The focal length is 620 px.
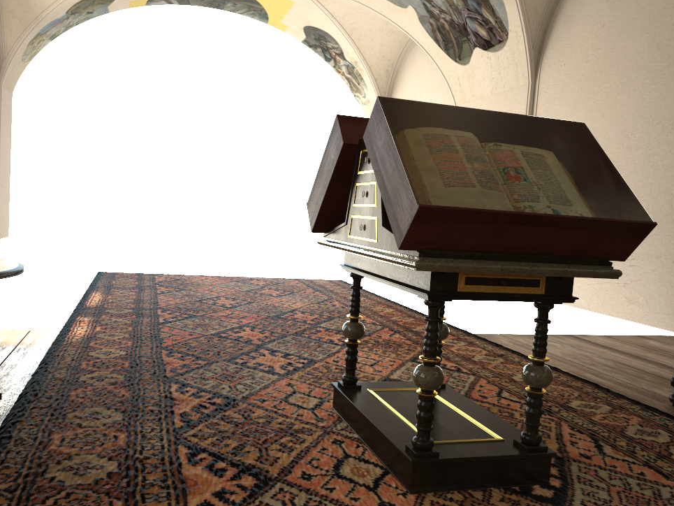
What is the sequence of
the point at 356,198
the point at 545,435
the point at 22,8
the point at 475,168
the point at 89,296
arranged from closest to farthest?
the point at 475,168, the point at 356,198, the point at 545,435, the point at 89,296, the point at 22,8

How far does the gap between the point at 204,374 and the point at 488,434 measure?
2379mm

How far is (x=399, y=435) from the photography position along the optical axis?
3339mm

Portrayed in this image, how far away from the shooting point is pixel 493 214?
2.72 metres

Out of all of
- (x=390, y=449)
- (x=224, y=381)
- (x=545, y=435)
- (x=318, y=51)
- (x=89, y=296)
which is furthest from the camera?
(x=318, y=51)

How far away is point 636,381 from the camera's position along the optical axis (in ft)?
19.0

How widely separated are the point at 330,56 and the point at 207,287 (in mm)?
12400

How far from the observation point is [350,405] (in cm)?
393

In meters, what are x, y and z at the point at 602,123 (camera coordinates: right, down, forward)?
(4.48, -2.18, 10.53)

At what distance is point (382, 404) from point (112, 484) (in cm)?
166

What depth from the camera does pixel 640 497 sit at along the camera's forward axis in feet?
10.4

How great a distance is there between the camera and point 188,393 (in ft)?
14.4

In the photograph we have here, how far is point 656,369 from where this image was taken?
20.9 feet

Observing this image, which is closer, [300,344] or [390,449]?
[390,449]

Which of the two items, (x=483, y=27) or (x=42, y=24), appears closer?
(x=483, y=27)

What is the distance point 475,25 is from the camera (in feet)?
43.3

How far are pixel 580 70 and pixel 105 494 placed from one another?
10.8 m

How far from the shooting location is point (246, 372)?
505cm

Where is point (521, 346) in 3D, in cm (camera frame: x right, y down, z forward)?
(210, 107, 708)

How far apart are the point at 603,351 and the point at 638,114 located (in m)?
4.56

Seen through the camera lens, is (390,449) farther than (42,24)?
No

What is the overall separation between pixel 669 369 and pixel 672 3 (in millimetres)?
5851

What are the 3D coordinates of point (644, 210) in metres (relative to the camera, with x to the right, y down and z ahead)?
(1.50, -0.21, 3.04)
